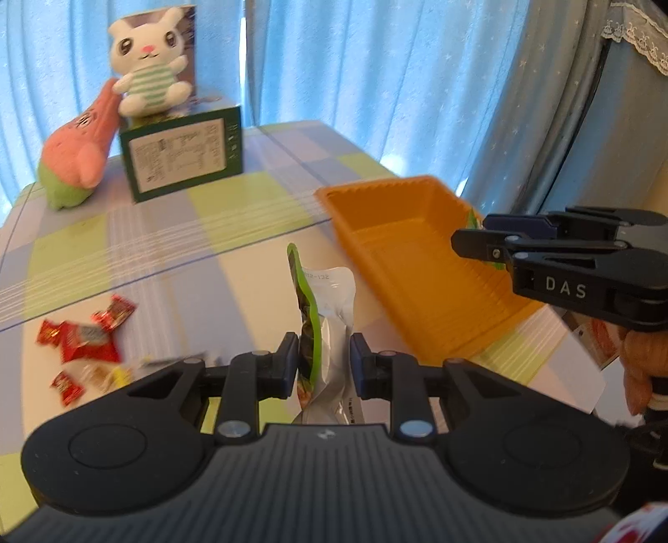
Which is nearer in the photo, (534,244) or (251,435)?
(251,435)

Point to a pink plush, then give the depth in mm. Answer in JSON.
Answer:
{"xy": [79, 155], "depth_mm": 375}

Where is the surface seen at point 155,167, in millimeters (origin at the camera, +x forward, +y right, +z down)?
(427, -269, -154)

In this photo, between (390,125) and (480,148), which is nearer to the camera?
(390,125)

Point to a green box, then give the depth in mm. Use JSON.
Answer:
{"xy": [184, 155], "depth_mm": 444}

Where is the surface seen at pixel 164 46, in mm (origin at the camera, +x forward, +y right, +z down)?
(341, -243, -330)

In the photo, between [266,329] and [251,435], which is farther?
[266,329]

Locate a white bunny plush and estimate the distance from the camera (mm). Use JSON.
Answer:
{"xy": [148, 63], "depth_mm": 341}

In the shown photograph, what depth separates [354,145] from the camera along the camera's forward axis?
0.674 metres

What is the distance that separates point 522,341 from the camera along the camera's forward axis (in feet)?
1.106

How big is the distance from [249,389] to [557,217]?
0.688ft

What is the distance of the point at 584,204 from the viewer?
2.758 ft

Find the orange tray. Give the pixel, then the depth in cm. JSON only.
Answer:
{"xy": [400, 251], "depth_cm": 43.2}

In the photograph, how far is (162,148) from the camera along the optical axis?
416 millimetres

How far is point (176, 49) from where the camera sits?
14.26 inches

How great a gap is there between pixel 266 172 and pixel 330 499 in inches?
21.67

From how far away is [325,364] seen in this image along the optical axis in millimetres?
132

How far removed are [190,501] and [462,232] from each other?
195mm

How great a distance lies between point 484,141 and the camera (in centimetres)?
100.1

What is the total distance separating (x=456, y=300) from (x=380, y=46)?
2.309 feet

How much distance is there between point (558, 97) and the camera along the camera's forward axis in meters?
0.799
